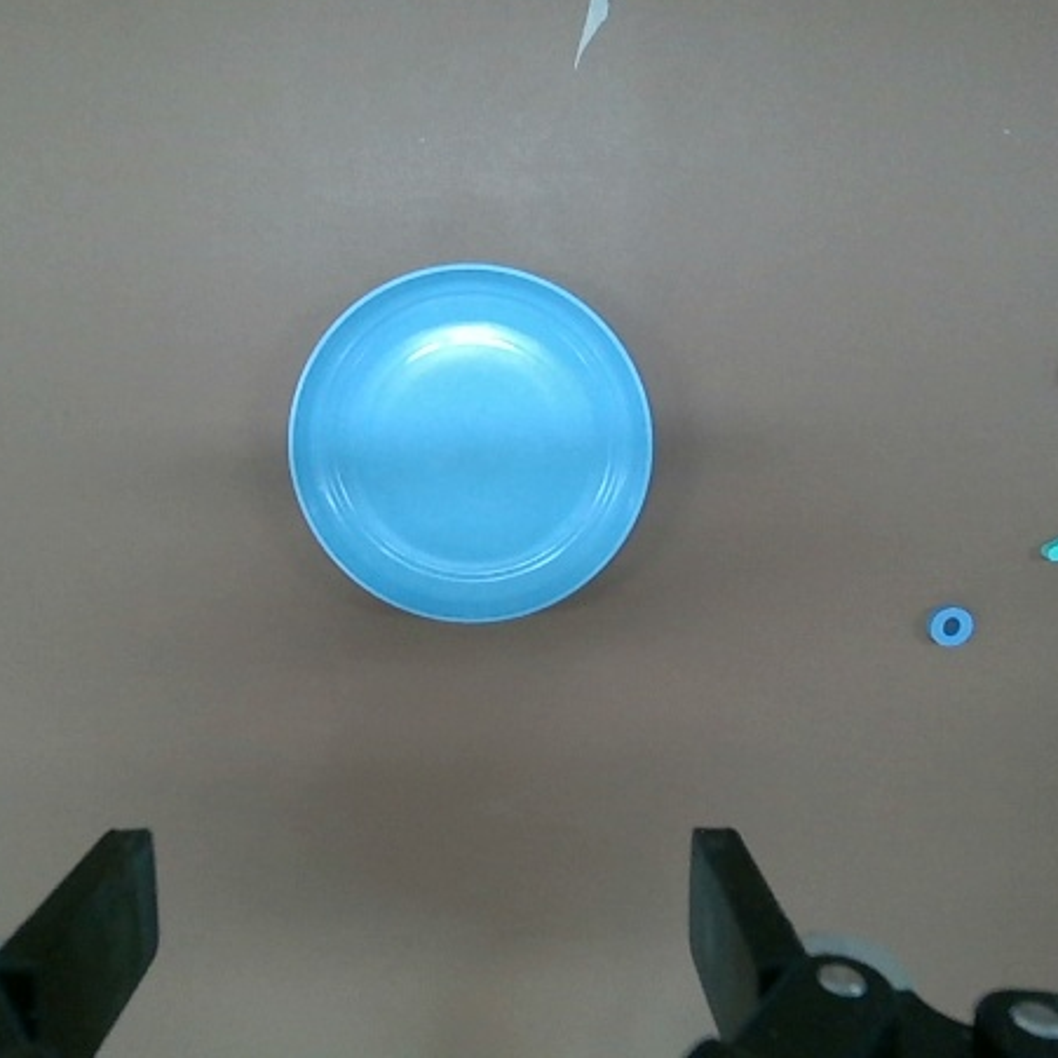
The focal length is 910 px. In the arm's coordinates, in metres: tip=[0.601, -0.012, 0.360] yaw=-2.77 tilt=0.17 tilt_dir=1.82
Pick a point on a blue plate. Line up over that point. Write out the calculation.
Blue plate: pixel (472, 435)
Where the gripper would land: (477, 452)
Error right in the picture ≈ -0.002 m
Error up in the picture ≈ 0.011 m
Picture right, in the arm's axes = (cos(yaw), sin(yaw)) = (cos(-2.77), sin(-2.77)) = (-0.932, -0.363)
Picture up, in the arm's axes = (-sin(yaw), cos(yaw)) = (0.363, -0.932)
Move = error right × picture right + error up × picture up = -0.002 × (-0.932, -0.363) + 0.011 × (0.363, -0.932) = (0.006, -0.010) m
Target = tip + move = (0.601, -0.012) + (0.006, -0.010) = (0.607, -0.022) m
Distance to move = √(0.006² + (-0.010)²) = 0.012 m
Lined up already (within 0.02 m)? 0.012 < 0.02, so yes
